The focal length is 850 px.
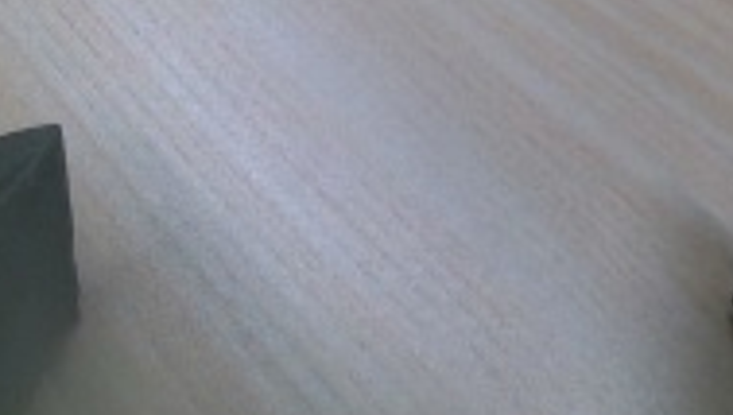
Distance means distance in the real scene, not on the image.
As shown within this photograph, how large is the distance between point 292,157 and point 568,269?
3.8cm

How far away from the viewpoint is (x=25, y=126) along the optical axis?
113mm

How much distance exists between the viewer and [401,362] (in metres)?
0.103

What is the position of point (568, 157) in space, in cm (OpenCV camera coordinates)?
(2.7, -0.7, 11.4)

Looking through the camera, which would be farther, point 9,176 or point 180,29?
point 180,29

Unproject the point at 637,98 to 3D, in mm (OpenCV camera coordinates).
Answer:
(38, -15, 117)

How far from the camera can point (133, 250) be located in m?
0.107

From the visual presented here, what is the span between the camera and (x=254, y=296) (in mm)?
105

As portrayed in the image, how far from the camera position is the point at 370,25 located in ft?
0.397

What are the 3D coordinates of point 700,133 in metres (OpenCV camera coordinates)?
(0.045, -0.010, 0.116)

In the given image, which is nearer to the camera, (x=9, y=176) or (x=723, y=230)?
(x=9, y=176)

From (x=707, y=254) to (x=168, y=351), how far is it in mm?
68

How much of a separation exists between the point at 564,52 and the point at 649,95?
13mm

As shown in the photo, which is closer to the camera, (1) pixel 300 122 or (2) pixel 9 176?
(2) pixel 9 176

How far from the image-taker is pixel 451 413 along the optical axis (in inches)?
3.96

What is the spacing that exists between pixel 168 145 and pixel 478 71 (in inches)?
1.74

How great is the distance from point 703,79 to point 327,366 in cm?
6.6

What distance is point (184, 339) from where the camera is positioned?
10.3 centimetres

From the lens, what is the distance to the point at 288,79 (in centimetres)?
11.7

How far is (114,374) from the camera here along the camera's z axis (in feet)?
0.331
